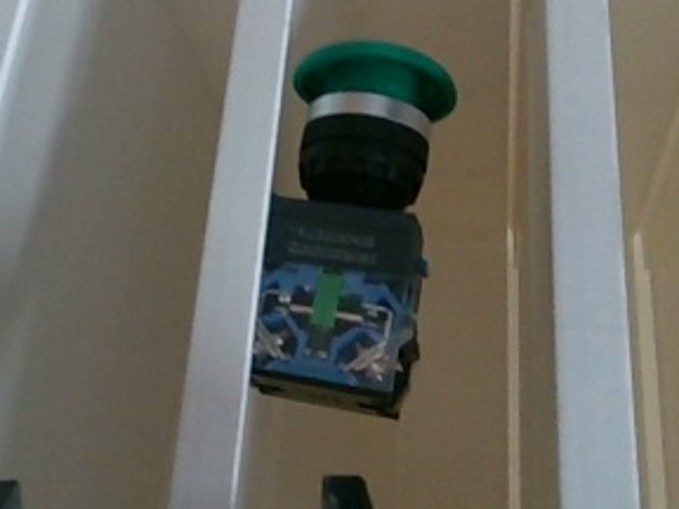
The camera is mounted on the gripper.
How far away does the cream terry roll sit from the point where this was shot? I can't spot any cream terry roll.
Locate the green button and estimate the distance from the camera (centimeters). 350,241, 19 cm
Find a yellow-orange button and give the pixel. I don't see any yellow-orange button in this image.
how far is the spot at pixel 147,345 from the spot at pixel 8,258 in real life Approximately 8 cm.
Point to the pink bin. I don't see a pink bin.
